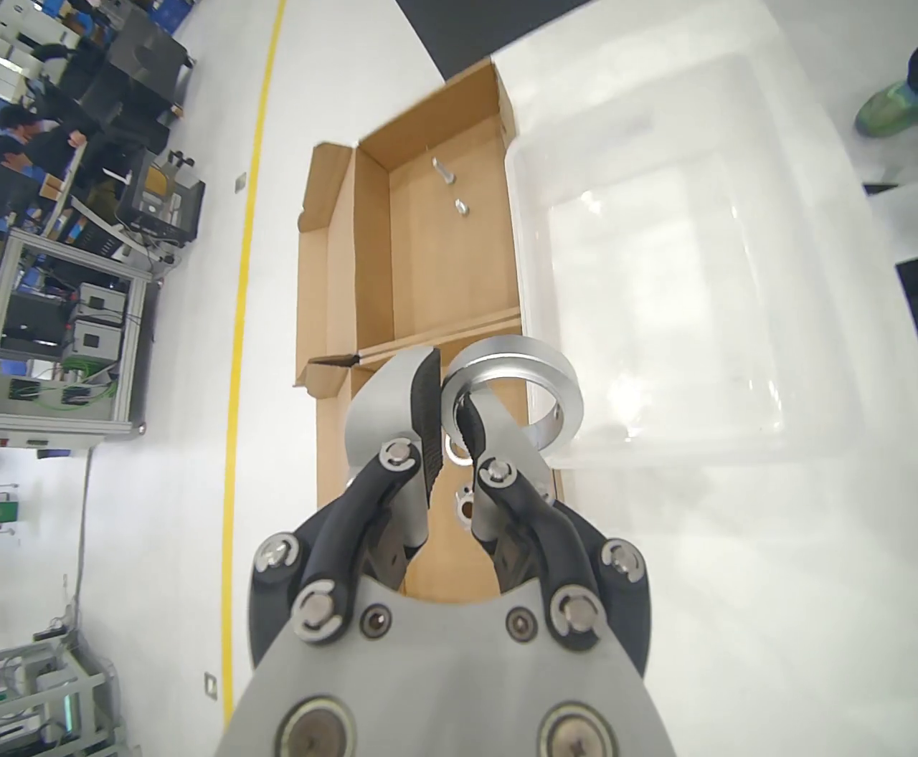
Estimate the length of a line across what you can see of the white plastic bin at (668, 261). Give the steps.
Physical size ≈ 31.9 cm
Opposite edges: (628, 93), (710, 462)
Size in pixels = √((710 − 628)² + (462 − 93)²) = 378 px
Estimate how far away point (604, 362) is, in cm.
33.7
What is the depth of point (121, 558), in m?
2.34
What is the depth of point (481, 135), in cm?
44.8
